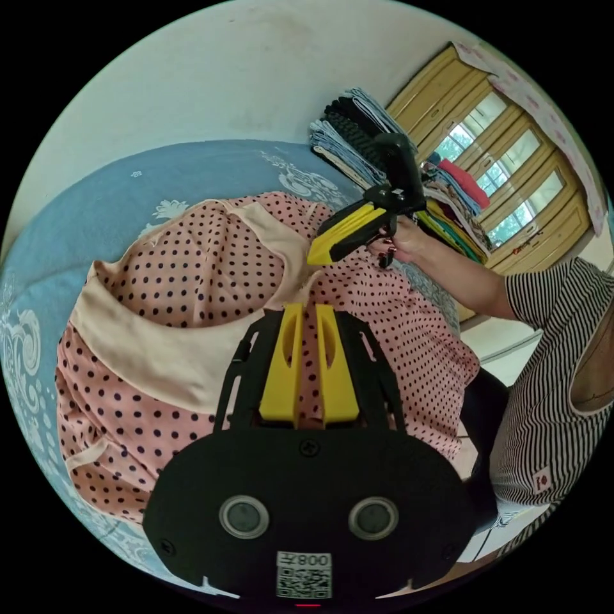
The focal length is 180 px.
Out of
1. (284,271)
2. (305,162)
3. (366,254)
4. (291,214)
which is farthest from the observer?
(305,162)

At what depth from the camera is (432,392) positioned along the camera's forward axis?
0.249 meters

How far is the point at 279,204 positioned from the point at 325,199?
7.25 inches

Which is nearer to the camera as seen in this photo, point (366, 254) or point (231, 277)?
point (231, 277)

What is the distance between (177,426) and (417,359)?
33.5 centimetres

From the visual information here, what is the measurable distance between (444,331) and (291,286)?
1.125 feet

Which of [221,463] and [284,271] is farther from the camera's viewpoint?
[284,271]

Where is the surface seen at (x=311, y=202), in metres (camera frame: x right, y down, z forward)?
(0.005, -0.214, 0.310)

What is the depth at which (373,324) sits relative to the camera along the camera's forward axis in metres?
0.248

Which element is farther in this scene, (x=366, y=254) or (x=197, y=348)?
(x=366, y=254)

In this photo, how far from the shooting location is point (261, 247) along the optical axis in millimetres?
217

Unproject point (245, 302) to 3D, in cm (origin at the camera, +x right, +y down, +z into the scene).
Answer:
(-6.3, -1.1, 17.4)

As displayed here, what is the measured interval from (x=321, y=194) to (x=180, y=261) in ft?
1.215

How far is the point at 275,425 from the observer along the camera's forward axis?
0.201 ft

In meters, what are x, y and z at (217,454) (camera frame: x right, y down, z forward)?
(-0.029, 0.045, 0.043)

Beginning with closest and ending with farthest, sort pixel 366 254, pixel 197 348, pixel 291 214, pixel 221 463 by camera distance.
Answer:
pixel 221 463
pixel 197 348
pixel 291 214
pixel 366 254

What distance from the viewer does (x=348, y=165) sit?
1.762 feet

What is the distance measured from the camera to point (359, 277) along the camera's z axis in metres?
0.268

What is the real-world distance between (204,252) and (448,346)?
1.587ft

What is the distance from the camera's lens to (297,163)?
1.437 feet

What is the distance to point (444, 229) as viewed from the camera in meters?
0.466

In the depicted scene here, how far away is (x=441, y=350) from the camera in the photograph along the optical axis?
0.314 meters

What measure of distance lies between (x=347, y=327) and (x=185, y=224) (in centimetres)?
22.5
